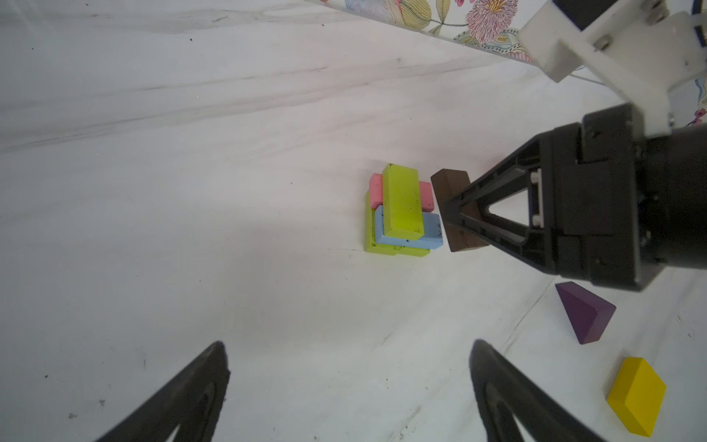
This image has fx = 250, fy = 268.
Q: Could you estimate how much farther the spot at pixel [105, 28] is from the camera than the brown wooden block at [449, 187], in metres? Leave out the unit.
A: 0.058
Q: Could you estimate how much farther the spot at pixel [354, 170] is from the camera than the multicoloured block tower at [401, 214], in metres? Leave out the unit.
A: 0.061
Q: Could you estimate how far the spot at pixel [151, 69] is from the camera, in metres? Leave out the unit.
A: 0.247
